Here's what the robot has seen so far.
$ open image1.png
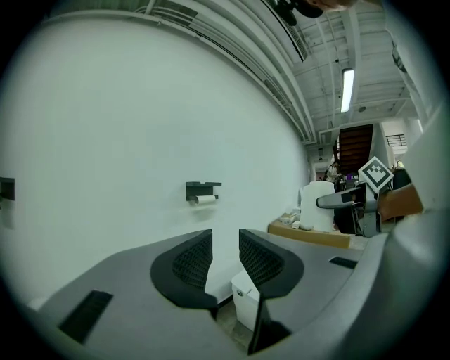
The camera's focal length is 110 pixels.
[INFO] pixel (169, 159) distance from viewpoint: 487 mm
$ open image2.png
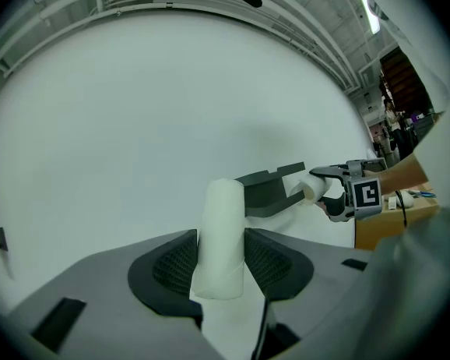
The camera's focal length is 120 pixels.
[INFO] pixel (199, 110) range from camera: 289 mm
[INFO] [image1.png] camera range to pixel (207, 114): 653 mm
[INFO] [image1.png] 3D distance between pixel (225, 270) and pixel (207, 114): 1183 mm
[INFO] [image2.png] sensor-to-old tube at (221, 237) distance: 95 mm
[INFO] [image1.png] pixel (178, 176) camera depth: 516 mm
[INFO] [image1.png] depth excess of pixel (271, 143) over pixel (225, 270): 586 mm
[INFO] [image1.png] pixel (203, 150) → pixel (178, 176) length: 223 mm
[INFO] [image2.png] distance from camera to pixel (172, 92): 270 mm
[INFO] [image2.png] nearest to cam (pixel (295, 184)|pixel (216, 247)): pixel (216, 247)
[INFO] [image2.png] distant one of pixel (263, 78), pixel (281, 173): pixel (263, 78)
